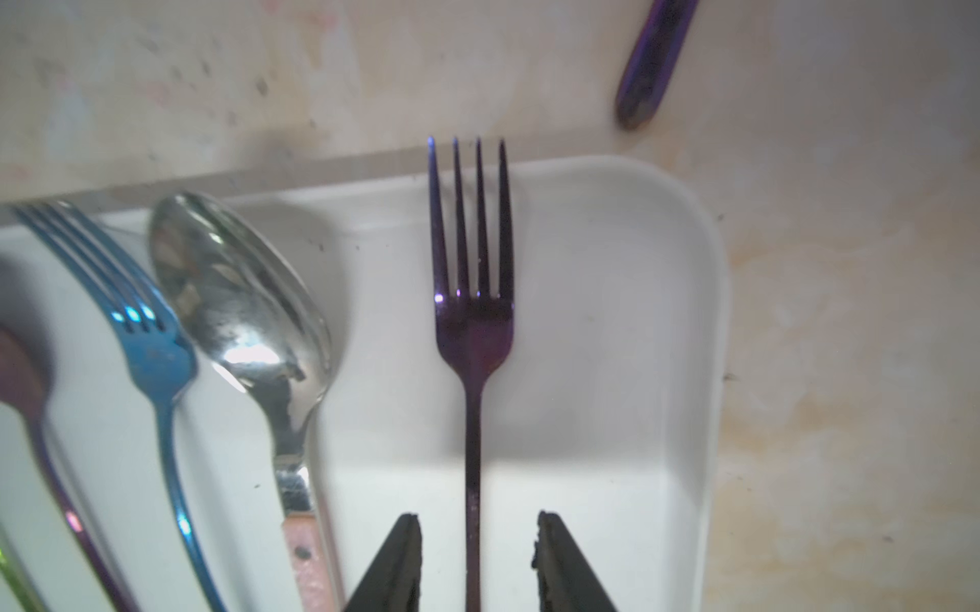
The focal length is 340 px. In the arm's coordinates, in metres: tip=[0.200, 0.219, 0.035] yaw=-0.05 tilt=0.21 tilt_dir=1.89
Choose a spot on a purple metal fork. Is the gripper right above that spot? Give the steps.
Purple metal fork: at (473, 339)
Going straight down, the gripper lands at: (492, 458)
Offset right in the image: about -0.005 m
Offset up in the image: about 0.041 m
Image right, in the arm's axes = (cos(yaw), sin(yaw)) = (cos(-0.05), sin(-0.05)) = (0.999, -0.050)
Image up, in the arm's axes = (-sin(yaw), cos(yaw)) = (0.050, 0.999)
Move = offset right * image right + offset up * image up = -0.005 * (0.999, -0.050) + 0.041 * (0.050, 0.999) = (-0.003, 0.041) m
Goal = tip + move = (0.200, 0.219) + (-0.003, 0.041) = (0.197, 0.260) m
Distance to move = sqrt((-0.003)^2 + 0.041^2) = 0.041 m
Lined up (within 0.02 m)? 0.041 >= 0.02, so no
